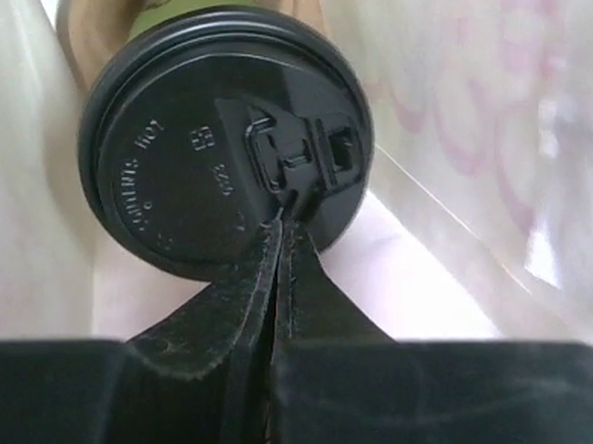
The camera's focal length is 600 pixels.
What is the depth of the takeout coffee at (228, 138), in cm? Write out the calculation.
True size ≈ 8.0 cm
Edge pixels: (82, 180), (364, 100)
Apparent size = √((364 - 82)² + (180 - 100)²) = 293 px
Distance = focal length × true size / apparent size = 600 × 8.0 / 293 = 16.4 cm
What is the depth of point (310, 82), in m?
0.162
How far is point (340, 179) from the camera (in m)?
0.176
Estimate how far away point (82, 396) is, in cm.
3.2
